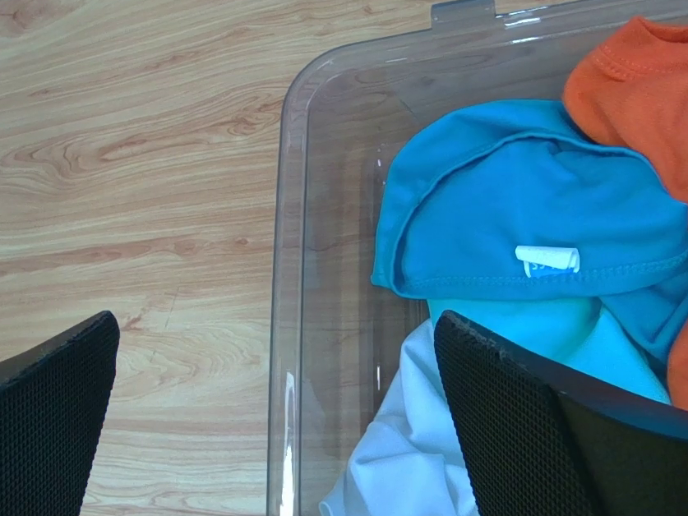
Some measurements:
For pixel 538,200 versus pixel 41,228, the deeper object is pixel 41,228.
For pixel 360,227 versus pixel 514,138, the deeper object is pixel 360,227.
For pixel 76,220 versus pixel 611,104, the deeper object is pixel 76,220.
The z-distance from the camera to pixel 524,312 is 279 mm.
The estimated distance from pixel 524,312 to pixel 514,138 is 98 mm.
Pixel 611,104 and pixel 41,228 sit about 442 mm from each other.
